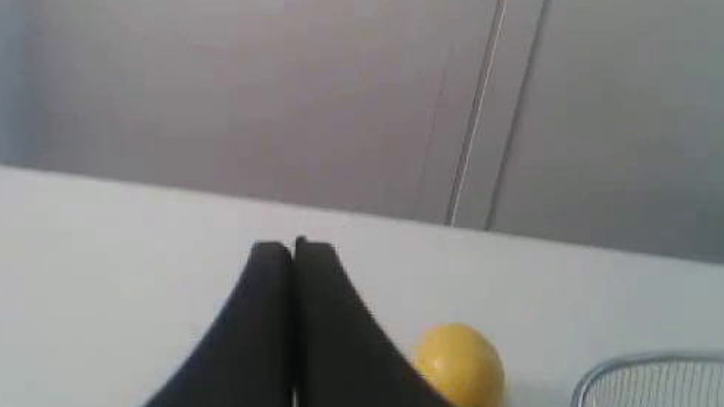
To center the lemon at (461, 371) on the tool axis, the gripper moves 0.11 m to the right and 0.24 m down.
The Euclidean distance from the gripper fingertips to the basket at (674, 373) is 0.43 m.
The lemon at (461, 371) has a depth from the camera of 0.44 m.
